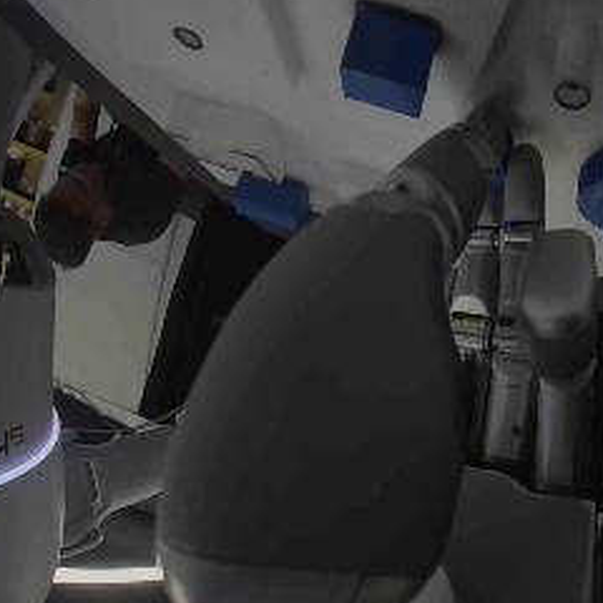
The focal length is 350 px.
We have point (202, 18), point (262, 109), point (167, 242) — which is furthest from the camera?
point (167, 242)

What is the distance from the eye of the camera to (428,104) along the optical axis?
0.100m

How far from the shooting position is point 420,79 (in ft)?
0.227

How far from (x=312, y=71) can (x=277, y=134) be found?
2.84 inches

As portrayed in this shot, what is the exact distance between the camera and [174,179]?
1.214 meters

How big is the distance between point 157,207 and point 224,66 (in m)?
1.175

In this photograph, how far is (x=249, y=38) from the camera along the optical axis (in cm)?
10.8

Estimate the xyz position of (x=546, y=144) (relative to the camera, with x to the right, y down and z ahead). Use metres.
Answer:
(0.087, -0.047, 0.097)

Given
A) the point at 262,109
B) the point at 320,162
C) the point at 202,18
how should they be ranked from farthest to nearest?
the point at 320,162 → the point at 262,109 → the point at 202,18

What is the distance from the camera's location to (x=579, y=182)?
0.098m

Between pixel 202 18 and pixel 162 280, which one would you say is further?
pixel 162 280

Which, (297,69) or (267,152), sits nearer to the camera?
(297,69)

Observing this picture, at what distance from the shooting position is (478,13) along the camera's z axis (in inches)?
2.31

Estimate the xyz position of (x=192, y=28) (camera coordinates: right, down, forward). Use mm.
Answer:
(-46, -78, 113)

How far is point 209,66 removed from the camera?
13.6cm

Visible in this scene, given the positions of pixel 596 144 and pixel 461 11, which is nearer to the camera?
pixel 461 11

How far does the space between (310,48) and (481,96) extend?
0.209 feet

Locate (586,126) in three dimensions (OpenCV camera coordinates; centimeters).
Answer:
(8.9, -4.6, 7.8)

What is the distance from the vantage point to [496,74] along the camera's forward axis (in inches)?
3.21

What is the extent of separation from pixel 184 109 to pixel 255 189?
0.096 m

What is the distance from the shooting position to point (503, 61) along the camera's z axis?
0.249 ft

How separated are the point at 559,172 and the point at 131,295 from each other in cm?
200.8
